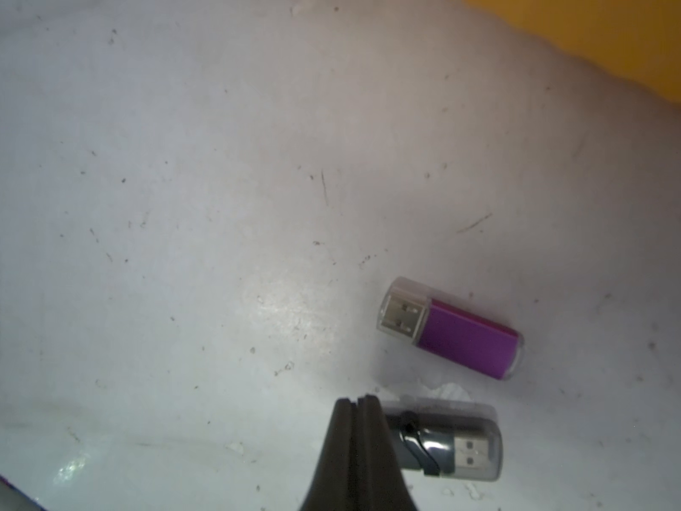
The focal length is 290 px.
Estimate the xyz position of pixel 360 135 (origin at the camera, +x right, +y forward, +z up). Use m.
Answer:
(0.008, 0.104, 0.041)

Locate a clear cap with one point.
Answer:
(450,444)

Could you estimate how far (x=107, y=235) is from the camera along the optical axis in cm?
13.5

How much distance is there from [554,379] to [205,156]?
15.6cm

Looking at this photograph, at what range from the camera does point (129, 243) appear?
133mm

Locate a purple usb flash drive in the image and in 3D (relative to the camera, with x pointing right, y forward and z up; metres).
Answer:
(464, 339), at (0.044, 0.099, -0.027)

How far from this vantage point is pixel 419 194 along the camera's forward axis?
102mm

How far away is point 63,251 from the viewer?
142 millimetres

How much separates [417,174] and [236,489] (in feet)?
0.508

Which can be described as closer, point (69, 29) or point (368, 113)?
point (368, 113)

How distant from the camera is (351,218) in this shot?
109mm

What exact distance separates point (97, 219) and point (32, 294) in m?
0.056

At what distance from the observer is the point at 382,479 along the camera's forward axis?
0.064m

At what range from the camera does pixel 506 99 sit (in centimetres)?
9.2

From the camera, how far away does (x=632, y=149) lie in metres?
0.086

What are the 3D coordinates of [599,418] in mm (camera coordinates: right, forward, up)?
(93, 99, -55)

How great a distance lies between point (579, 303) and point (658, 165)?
1.84 inches

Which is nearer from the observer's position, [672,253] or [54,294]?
[672,253]

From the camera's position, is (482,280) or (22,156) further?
(22,156)
